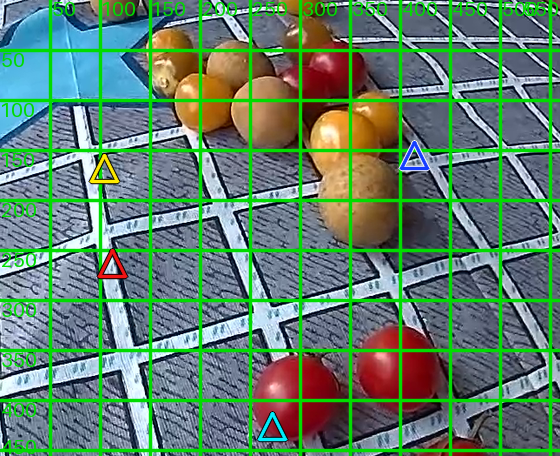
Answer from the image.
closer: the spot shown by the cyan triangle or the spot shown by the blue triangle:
the spot shown by the cyan triangle
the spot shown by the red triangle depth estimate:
0.153 meters
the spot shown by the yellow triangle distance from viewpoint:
0.181 meters
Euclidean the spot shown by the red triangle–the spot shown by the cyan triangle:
0.069 meters
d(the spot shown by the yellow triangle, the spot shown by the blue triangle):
0.112 meters
